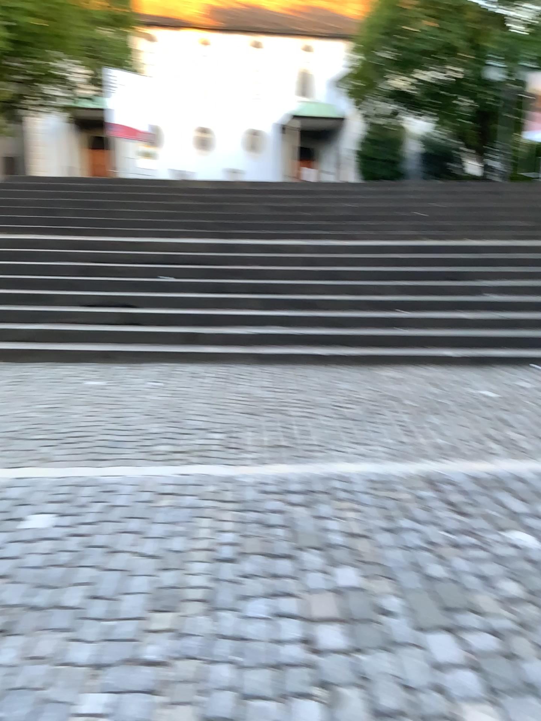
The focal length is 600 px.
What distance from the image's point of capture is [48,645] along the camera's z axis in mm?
1928

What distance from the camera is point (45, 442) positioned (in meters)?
3.93

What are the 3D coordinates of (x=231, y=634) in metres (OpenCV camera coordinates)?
(-0.13, 0.94, 2.00)

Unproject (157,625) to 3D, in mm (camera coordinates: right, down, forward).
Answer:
(-380, 930, 2043)

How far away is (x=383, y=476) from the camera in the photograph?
3.43 meters

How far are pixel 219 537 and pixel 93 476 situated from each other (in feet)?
3.48

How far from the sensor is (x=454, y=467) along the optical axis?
3570mm

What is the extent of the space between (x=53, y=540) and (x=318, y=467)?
5.11ft

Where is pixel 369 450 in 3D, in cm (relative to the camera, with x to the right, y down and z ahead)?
(64, 63, 386)

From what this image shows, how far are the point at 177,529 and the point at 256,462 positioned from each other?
0.97m

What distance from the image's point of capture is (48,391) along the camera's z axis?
195 inches

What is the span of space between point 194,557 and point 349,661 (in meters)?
0.85

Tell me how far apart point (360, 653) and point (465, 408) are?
3.05 m

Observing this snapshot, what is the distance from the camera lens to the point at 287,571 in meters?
2.38

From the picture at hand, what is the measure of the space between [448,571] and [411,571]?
149mm

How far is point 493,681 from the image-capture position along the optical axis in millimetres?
1776

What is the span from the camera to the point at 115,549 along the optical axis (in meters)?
2.56

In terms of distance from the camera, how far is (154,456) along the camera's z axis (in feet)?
12.2
